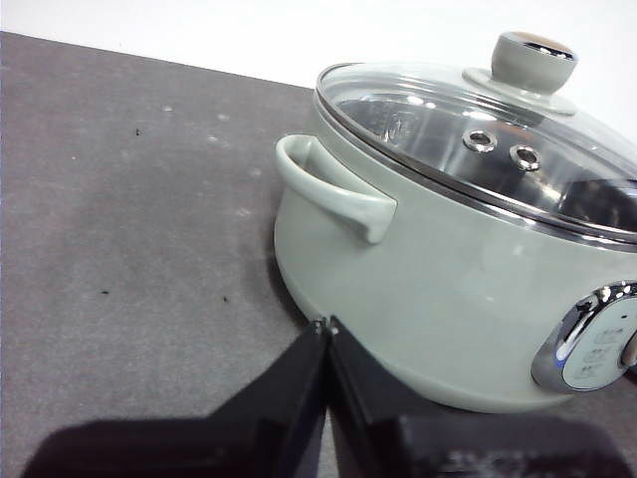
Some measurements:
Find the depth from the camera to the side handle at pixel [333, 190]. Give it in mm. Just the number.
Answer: 218
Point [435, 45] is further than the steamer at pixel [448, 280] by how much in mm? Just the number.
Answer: 578
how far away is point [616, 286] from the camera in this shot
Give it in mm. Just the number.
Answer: 220
